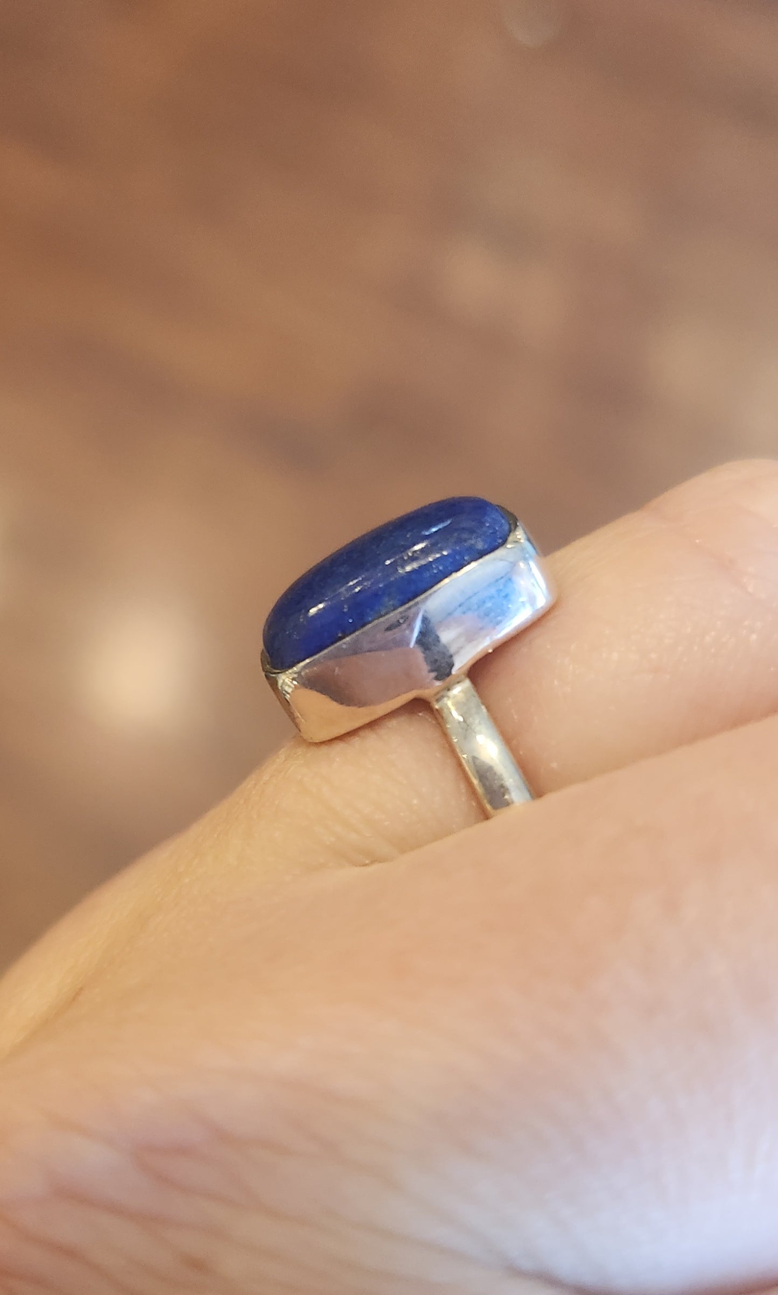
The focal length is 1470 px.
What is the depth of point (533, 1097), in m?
0.074
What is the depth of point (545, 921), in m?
0.077
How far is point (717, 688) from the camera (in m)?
0.099
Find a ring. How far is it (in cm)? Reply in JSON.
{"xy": [411, 630], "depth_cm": 9.4}
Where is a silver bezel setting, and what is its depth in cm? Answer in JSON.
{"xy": [415, 642], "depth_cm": 9.4}
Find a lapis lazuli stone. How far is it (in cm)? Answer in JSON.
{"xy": [381, 574], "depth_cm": 9.3}
